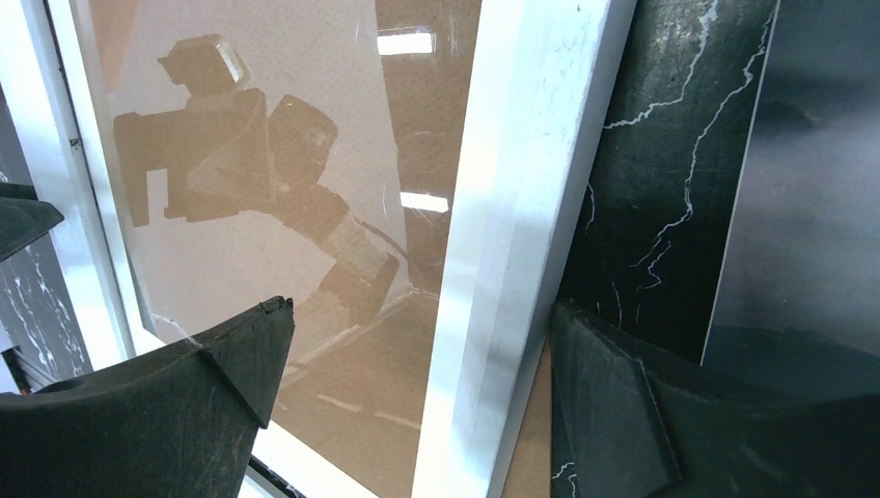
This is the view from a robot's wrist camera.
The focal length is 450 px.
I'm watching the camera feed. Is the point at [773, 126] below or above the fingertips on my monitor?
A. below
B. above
B
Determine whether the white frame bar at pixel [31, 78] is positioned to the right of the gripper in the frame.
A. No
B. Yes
A
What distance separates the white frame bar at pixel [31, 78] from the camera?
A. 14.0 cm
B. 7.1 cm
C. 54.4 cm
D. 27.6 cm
D
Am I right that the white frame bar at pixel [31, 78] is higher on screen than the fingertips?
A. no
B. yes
B
